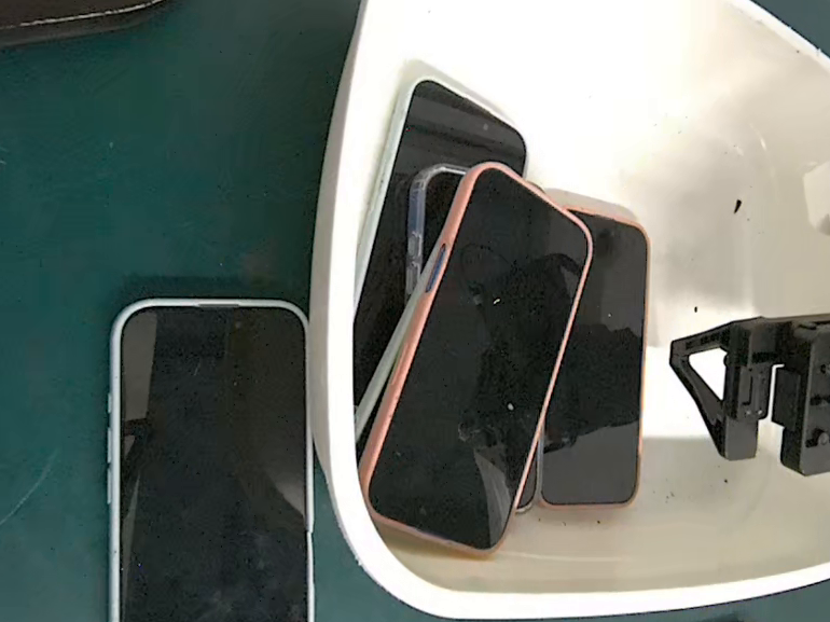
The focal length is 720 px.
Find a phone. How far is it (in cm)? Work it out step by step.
Pixel: (211, 590)
Opposite edges: (110, 519), (310, 519)
Size in pixels = 310 − 110 = 200 px
True size ≈ 7.2 cm
Distance = focal length × true size / size in pixels = 720 × 7.2 / 200 = 25.9 cm
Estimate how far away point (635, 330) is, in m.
0.408
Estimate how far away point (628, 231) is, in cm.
40.8
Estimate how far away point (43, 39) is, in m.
0.251
